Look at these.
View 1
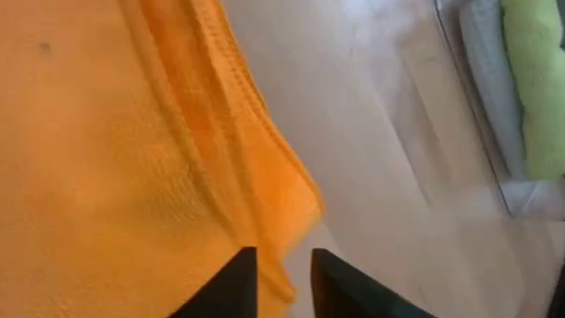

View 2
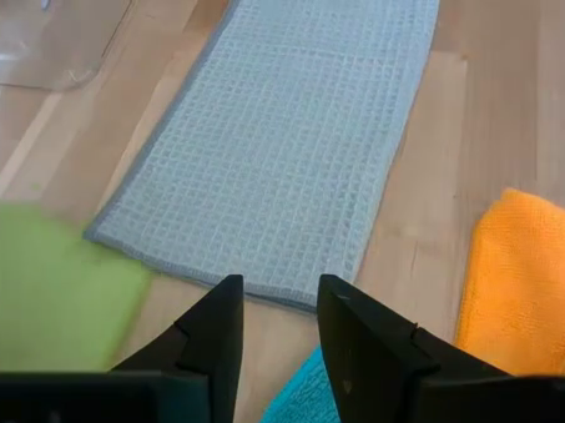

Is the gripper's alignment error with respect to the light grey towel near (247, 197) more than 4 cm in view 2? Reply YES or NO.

NO.

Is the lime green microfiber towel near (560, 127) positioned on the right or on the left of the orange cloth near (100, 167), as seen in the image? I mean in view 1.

right

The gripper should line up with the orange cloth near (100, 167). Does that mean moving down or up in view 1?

up

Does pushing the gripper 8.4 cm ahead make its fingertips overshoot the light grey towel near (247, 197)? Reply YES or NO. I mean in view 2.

NO.

